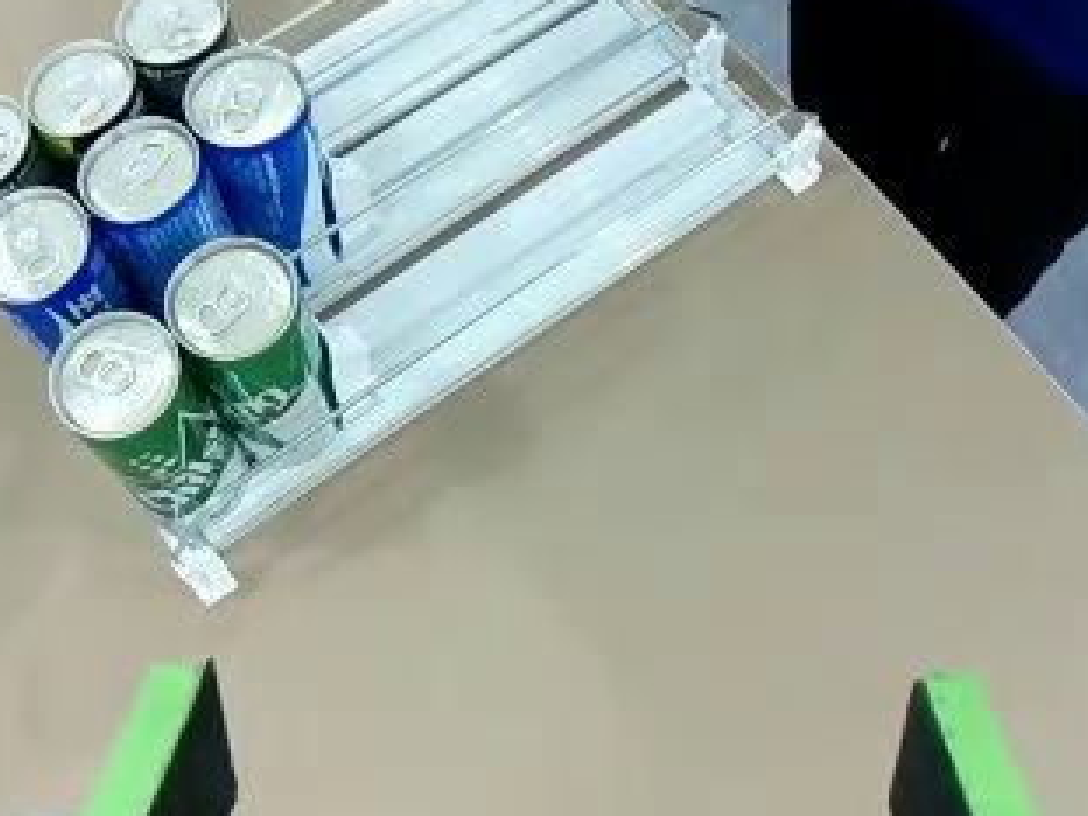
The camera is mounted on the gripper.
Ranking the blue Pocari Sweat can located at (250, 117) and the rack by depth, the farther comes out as the rack.
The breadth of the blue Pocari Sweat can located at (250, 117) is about 4.5 centimeters.
